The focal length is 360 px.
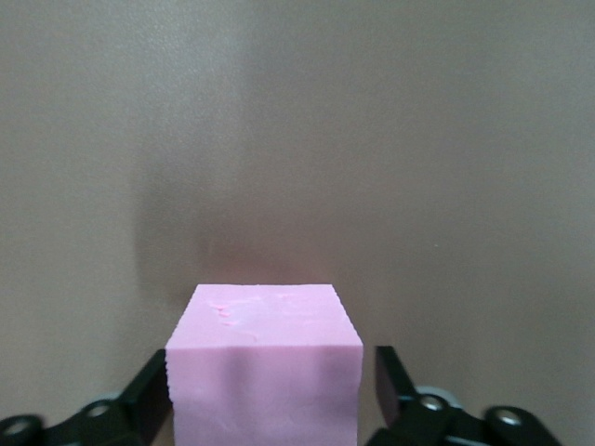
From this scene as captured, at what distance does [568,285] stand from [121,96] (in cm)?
23.5

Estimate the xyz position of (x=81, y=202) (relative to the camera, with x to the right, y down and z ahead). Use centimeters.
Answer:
(-9.6, -1.0, 15.8)

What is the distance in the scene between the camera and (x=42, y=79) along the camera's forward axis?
0.148m

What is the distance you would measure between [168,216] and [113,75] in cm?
6.3

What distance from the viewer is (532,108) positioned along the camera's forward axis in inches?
6.61

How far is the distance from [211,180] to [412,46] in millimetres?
107

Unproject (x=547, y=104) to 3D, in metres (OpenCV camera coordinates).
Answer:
(0.117, -0.057, 0.168)

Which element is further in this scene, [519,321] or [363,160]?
[519,321]

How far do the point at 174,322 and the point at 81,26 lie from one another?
0.438 feet

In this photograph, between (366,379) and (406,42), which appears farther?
(366,379)

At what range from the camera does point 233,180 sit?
162 millimetres

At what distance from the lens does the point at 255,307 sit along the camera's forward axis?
0.142 meters

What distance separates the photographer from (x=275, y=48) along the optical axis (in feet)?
0.506

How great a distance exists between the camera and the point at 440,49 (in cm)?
16.0

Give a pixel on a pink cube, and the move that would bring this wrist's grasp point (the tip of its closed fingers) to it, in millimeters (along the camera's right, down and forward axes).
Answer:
(265, 372), offset (0, -13, -49)

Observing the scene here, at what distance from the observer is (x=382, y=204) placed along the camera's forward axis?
170mm

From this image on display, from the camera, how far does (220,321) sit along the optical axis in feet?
0.426
